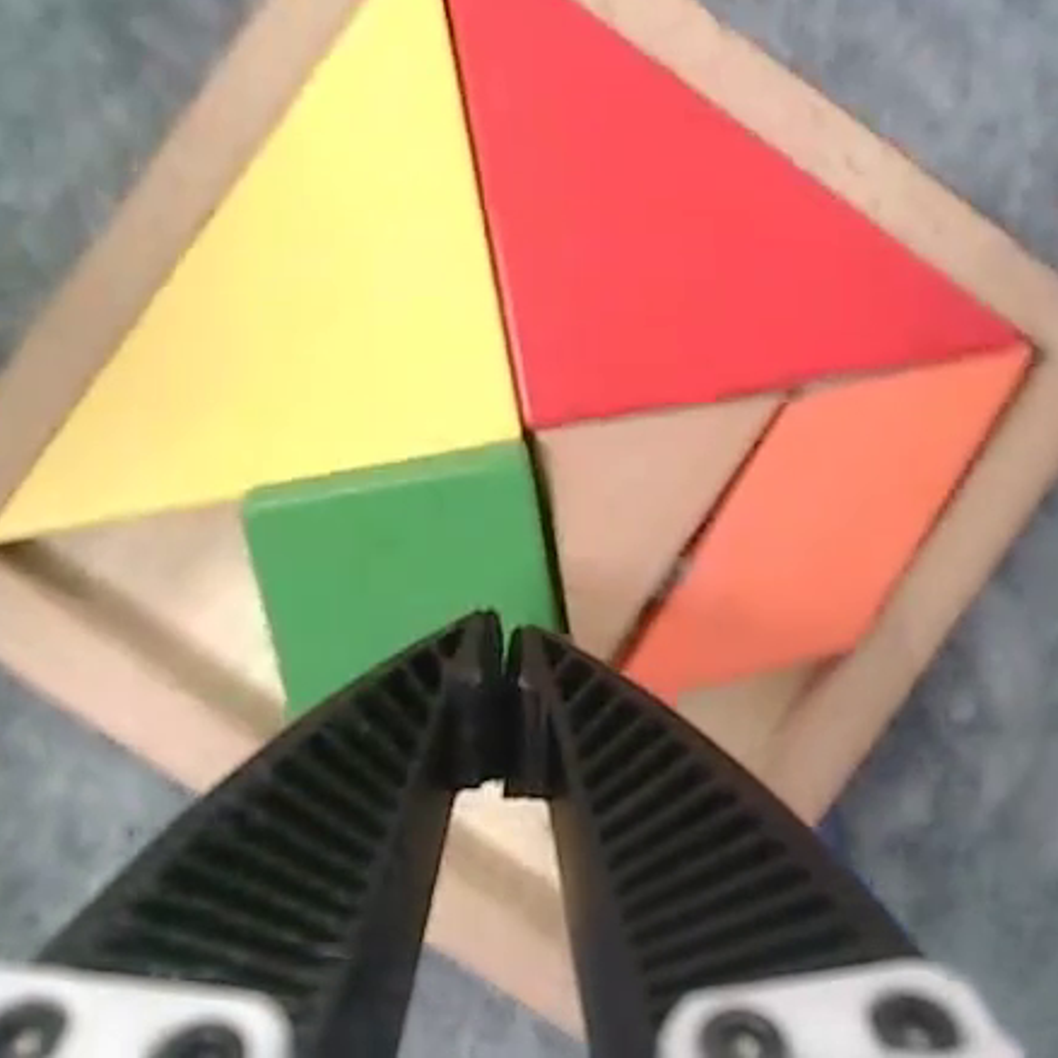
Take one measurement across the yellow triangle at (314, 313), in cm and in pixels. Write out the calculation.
Physical size ≈ 4.7 cm
Endpoints: (200, 232), (495, 442)
Size in pixels = sqrt((495 - 200)^2 + (442 - 232)^2) = 362 px
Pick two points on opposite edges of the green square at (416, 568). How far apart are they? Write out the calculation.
Physical size ≈ 3.8 cm
Endpoints: (263, 605), (545, 538)
Size in pixels = sqrt((545 - 263)^2 + (605 - 538)^2) = 290 px
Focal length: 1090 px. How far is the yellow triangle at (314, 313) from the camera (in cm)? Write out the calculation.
Depth = focal length * physical size / size in pixels = 1090 * 4.7 / 362 = 14.2 cm
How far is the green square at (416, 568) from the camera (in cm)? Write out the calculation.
Depth = focal length * physical size / size in pixels = 1090 * 3.8 / 290 = 14.3 cm
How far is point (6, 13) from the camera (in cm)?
14.7
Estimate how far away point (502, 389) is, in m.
0.144
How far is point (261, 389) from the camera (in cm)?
14.2
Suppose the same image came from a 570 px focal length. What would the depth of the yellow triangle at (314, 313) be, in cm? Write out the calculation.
Depth = focal length * physical size / size in pixels = 570 * 4.7 / 362 = 7.4 cm
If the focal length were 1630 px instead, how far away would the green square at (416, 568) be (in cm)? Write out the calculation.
Depth = focal length * physical size / size in pixels = 1630 * 3.8 / 290 = 21.4 cm
